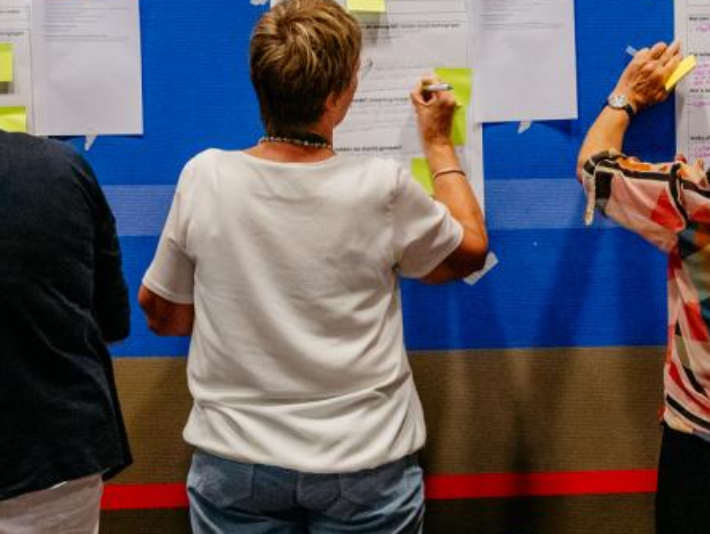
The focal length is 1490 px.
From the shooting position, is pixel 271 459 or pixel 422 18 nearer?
pixel 271 459

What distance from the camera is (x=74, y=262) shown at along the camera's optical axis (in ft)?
8.58

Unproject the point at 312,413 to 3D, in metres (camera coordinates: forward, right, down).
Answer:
(2.78, -0.08, 0.27)

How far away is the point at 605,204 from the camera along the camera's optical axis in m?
2.92

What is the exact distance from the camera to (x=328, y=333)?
279cm

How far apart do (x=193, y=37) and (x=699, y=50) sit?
1173mm

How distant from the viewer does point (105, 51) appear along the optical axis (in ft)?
11.1

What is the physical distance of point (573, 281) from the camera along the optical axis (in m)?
3.47

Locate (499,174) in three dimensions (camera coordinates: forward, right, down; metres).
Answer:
(3.46, 0.34, -0.22)

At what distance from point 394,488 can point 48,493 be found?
64 cm

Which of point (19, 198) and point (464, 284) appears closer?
point (19, 198)

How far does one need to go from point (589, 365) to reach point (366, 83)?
2.75ft

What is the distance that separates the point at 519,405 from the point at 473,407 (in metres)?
0.11

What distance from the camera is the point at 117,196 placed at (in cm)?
343

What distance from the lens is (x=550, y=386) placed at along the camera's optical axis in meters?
3.47

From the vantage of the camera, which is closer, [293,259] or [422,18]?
[293,259]

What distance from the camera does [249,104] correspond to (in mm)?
3436

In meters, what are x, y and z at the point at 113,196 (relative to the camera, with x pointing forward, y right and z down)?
(3.42, -0.54, -0.16)

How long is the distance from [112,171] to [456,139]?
0.79m

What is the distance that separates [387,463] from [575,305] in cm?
85

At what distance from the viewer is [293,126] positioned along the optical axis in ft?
9.19
